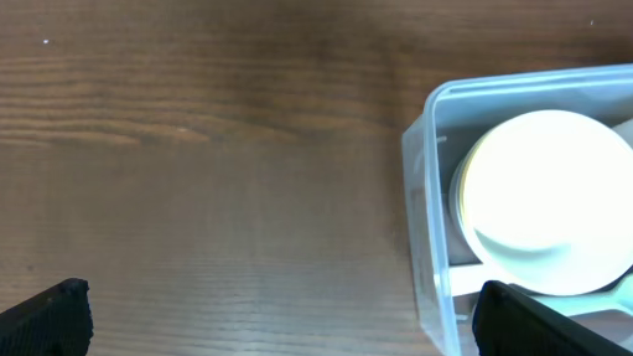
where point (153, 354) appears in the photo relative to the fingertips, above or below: Below.
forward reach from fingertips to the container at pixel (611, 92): 17.2 centimetres.
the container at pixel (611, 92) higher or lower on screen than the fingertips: Higher.
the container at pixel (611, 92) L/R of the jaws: Right.
